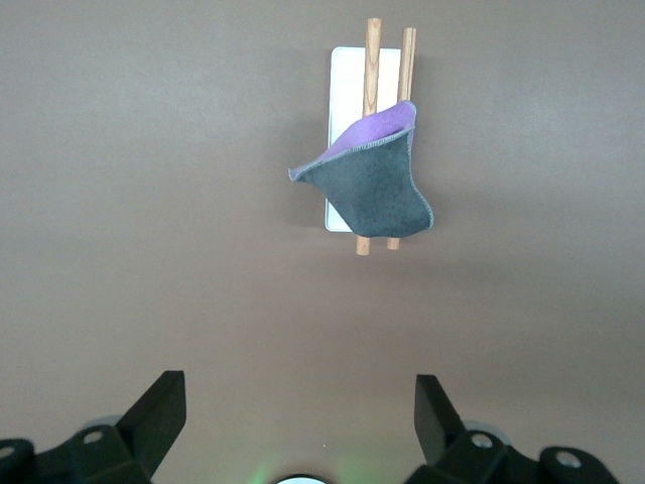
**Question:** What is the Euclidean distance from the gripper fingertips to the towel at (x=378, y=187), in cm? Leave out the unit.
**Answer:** 29.2

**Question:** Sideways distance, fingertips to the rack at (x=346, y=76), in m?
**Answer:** right by 0.036

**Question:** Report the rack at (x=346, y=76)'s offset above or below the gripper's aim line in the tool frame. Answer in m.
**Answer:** up by 0.252

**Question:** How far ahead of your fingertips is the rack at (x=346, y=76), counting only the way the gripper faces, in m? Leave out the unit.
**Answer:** 0.363

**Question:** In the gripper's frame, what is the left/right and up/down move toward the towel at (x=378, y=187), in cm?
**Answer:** right by 6.6; up by 10.3

